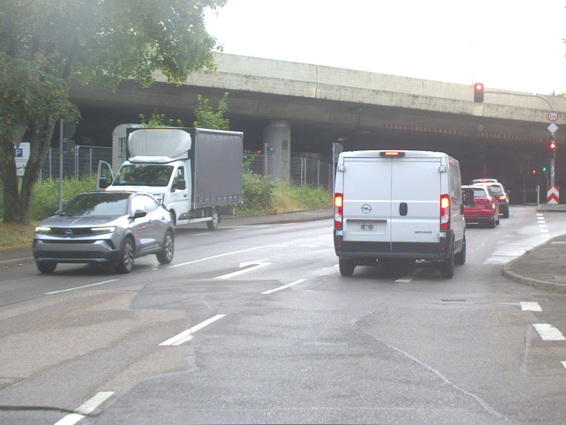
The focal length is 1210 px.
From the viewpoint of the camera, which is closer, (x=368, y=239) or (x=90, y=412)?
(x=90, y=412)

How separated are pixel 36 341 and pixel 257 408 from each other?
451 centimetres

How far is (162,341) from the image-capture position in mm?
12677

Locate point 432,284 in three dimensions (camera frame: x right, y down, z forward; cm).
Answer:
(250, 120, 2030)

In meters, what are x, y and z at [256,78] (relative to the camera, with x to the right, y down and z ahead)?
(-1.35, -6.71, 61.25)

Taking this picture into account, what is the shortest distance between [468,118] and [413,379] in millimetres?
64376

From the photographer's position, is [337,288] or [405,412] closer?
[405,412]

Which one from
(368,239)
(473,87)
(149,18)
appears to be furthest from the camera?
(473,87)

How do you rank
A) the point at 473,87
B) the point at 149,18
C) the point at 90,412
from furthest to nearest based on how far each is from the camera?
the point at 473,87, the point at 149,18, the point at 90,412

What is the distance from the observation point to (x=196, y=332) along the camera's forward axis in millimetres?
13456

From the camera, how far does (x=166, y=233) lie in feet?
79.6

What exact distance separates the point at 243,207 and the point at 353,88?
24.8m

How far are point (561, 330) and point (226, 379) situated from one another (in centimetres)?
499

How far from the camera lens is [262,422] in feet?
27.3

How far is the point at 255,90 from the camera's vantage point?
6130 cm

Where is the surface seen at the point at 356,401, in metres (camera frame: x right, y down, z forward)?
(0.54, 1.39, 8.96)

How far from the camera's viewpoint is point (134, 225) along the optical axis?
898 inches

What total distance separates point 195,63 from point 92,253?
1246 centimetres

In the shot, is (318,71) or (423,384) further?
(318,71)

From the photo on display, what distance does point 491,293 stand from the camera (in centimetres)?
1867

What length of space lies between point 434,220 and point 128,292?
212 inches

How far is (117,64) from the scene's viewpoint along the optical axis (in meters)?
36.0

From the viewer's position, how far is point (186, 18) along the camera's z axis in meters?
34.3
